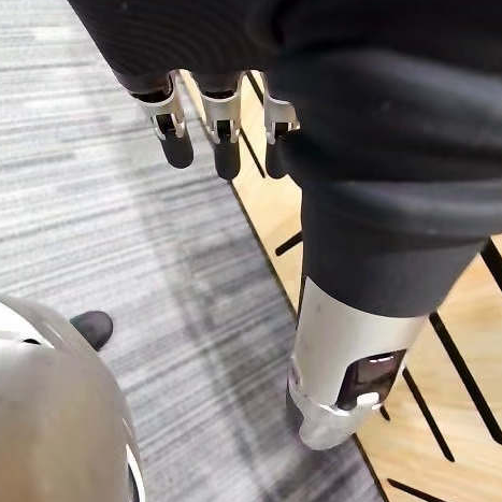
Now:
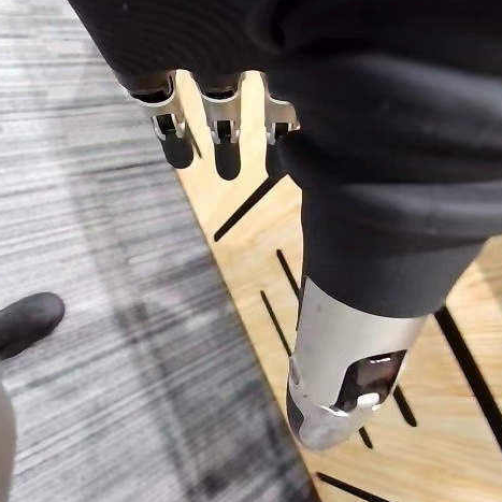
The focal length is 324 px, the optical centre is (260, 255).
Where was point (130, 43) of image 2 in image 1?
on the gripper
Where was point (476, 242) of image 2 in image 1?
on the gripper
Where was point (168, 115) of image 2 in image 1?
on the gripper
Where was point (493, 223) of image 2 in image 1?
on the gripper
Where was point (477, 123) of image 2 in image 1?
on the gripper
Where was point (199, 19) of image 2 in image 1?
on the gripper
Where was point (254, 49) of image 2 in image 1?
on the gripper
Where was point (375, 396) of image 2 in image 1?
on the gripper
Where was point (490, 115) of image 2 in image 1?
on the gripper
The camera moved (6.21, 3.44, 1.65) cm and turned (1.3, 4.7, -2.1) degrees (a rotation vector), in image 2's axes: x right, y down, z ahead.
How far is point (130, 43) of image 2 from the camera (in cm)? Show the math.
In image 1: it moves with the camera, so can't triangulate
Estimated depth ≈ 7.6 cm
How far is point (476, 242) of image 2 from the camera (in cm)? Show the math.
In image 1: it moves with the camera, so can't triangulate
Estimated depth ≈ 6.0 cm
